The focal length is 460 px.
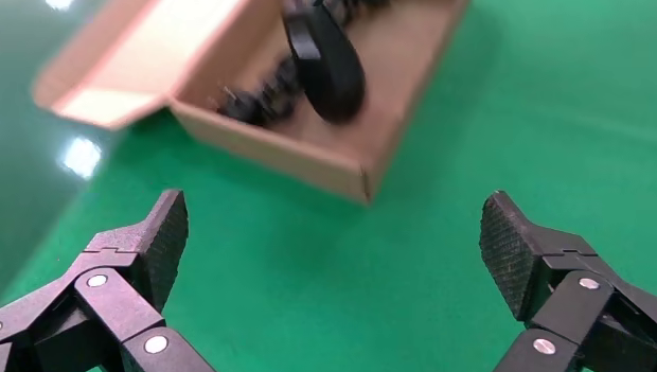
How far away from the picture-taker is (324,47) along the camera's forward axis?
0.312 meters

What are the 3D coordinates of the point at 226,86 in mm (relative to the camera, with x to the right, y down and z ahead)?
(-86, -84, 383)

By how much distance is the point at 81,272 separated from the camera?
0.107 m

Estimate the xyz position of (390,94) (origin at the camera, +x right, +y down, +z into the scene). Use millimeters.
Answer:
(47, -71, 360)

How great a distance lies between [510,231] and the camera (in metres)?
0.138

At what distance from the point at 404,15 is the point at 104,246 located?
34.4 centimetres

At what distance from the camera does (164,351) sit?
0.082 metres

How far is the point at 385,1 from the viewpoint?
0.405 m

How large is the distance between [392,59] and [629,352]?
0.307m

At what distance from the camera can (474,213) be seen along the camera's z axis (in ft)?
1.011

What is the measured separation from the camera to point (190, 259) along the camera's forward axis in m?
0.326

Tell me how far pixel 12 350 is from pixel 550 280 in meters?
0.120

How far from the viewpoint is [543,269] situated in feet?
0.400

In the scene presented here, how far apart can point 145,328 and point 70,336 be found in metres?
0.021

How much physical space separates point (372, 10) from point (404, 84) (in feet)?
0.288

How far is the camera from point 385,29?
1.285 feet

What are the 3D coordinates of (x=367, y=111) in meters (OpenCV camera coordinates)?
(0.029, -0.057, 0.356)

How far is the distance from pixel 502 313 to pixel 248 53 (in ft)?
0.934
